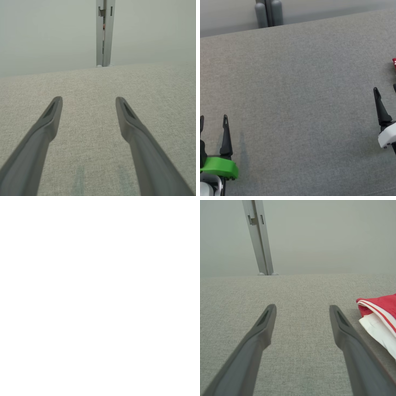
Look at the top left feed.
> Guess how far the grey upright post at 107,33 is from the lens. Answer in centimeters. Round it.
60 centimeters.
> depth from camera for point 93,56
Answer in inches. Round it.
It's 26 inches away.
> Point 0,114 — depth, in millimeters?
It's about 219 millimeters away.
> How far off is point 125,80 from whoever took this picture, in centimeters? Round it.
The camera is 31 centimeters from point 125,80.
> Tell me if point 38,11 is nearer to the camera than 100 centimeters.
Yes.
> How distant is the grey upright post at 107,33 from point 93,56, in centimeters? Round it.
approx 13 centimeters
